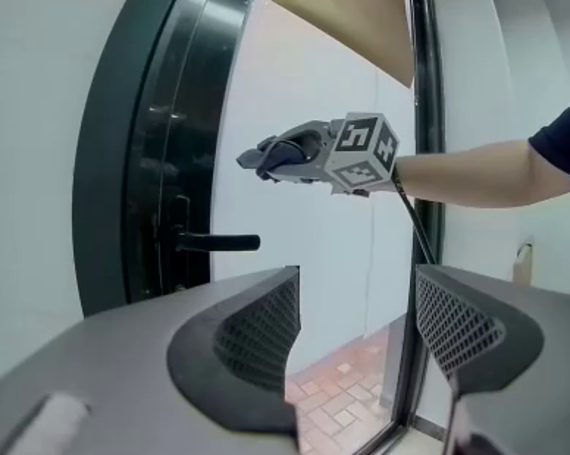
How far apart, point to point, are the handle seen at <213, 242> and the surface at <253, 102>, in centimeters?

25.8 cm

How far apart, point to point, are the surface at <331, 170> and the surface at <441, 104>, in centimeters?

80.1 cm

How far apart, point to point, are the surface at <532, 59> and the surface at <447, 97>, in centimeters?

68.5 cm

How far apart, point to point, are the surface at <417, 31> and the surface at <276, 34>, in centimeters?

80.9 cm

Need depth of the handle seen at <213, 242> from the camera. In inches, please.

13.1 in

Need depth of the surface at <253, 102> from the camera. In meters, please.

0.380 m

